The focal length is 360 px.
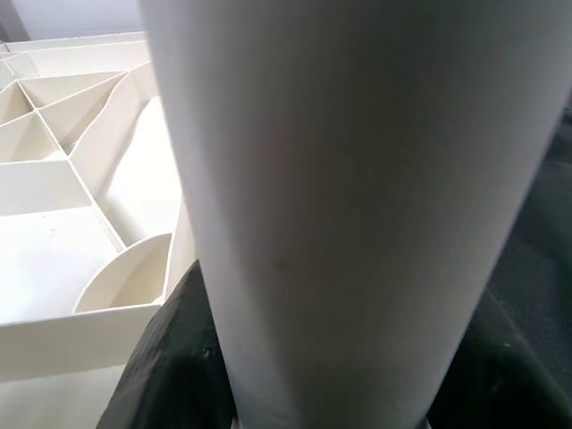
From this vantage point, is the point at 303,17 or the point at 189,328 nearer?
the point at 303,17

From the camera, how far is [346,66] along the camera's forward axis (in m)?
0.042

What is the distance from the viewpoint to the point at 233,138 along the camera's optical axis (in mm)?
49

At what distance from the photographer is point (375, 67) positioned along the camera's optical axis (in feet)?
0.136

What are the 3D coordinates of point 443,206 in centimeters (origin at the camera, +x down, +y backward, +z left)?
(0.0, -4.9, -2.1)

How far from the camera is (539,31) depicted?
40 mm

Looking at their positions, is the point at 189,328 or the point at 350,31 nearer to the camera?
the point at 350,31

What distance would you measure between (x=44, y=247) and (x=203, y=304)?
0.671 feet

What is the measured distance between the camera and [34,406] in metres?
0.142

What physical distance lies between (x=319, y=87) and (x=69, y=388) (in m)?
0.165

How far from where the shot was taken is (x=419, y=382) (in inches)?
2.21

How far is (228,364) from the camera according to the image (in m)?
0.061

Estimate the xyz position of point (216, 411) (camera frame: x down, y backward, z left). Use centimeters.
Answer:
(3.4, -6.0, 1.2)

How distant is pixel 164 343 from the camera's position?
58mm

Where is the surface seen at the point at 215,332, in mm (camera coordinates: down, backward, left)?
(21, -61, 12)

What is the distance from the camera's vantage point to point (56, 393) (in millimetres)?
146

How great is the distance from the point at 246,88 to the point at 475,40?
27 mm

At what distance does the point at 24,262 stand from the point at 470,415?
23.8 centimetres
